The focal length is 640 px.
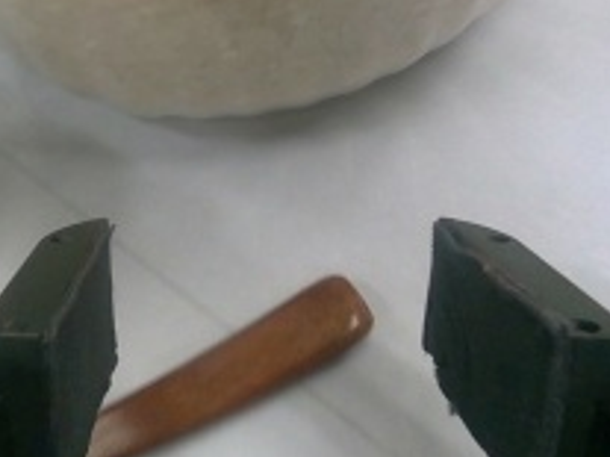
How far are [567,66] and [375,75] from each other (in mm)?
53

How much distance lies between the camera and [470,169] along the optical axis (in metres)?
0.158

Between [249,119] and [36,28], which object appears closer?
[36,28]

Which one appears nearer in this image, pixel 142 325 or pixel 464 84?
pixel 142 325

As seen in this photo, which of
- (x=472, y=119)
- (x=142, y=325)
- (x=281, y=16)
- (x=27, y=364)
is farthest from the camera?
(x=472, y=119)

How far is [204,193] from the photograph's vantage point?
162mm

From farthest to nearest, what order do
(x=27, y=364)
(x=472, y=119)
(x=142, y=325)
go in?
(x=472, y=119) > (x=142, y=325) > (x=27, y=364)

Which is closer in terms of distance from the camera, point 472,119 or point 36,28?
point 36,28

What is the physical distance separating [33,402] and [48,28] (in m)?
0.090

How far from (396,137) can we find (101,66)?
0.242ft

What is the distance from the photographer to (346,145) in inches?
6.50

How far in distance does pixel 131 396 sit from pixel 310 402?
38 millimetres

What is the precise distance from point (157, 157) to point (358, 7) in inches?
2.72

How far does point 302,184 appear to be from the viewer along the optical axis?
16.0 centimetres

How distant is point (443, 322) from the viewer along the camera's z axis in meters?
0.098

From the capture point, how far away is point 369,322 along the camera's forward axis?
5.45 inches

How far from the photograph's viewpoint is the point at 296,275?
0.485ft

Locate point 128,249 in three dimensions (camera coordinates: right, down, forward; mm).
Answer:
(-44, 5, 155)

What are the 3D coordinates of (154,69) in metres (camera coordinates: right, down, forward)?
(-0.032, -0.034, 0.134)

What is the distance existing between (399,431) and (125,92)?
0.095 metres

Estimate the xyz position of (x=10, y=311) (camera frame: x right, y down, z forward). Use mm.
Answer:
(-34, 10, 70)

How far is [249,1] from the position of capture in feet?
0.385

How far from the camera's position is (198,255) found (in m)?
0.152
